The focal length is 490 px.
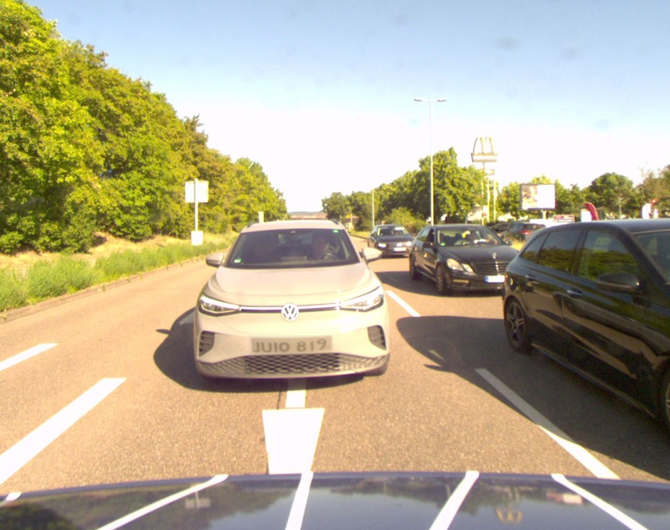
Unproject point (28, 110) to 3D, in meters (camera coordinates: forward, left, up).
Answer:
(13.59, 9.09, 4.55)

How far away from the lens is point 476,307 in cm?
966

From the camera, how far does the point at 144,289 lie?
44.2 ft

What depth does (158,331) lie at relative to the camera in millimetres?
8015

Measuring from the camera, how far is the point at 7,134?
13272mm

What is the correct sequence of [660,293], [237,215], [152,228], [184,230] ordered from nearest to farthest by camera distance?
1. [660,293]
2. [152,228]
3. [184,230]
4. [237,215]

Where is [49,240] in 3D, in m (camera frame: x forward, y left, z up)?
(18.67, 11.39, 0.99)

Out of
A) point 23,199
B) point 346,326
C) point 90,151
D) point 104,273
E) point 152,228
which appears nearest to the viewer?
point 346,326

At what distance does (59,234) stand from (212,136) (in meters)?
29.1

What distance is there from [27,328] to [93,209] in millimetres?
13589

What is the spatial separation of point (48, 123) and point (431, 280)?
13.9 m

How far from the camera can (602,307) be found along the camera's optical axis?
383cm

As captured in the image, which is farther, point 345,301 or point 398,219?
point 398,219

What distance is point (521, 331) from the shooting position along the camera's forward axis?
18.7 feet

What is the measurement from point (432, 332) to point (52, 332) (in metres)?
6.25

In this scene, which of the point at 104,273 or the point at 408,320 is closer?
the point at 408,320

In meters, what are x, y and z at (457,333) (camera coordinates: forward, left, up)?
(7.47, -1.79, -0.99)

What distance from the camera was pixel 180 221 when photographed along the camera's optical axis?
38.2 m

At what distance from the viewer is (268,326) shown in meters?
4.14

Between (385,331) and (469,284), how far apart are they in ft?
18.4

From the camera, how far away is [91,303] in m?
11.1

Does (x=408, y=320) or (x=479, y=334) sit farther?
(x=408, y=320)

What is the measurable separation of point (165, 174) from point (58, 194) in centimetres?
1032
